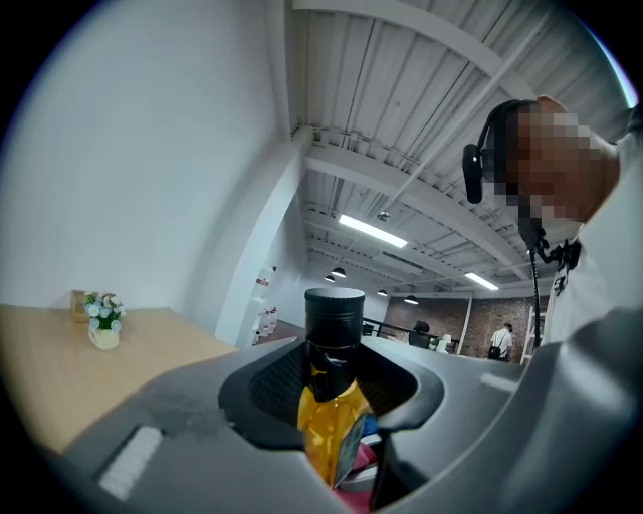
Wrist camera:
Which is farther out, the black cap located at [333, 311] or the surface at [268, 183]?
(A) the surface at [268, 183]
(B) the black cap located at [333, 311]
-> (A) the surface at [268, 183]
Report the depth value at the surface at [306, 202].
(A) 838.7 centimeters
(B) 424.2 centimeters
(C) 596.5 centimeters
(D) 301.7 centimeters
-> (D) 301.7 centimeters
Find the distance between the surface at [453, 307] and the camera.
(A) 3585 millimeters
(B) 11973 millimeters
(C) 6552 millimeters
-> (A) 3585 millimeters
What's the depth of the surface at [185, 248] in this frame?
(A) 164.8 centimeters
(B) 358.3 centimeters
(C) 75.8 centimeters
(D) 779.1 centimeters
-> (C) 75.8 centimeters
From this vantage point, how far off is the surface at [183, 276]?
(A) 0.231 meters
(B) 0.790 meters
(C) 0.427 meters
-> (B) 0.790 meters
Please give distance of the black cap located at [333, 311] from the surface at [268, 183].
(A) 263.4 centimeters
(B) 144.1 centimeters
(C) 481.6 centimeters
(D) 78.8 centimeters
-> (B) 144.1 centimeters
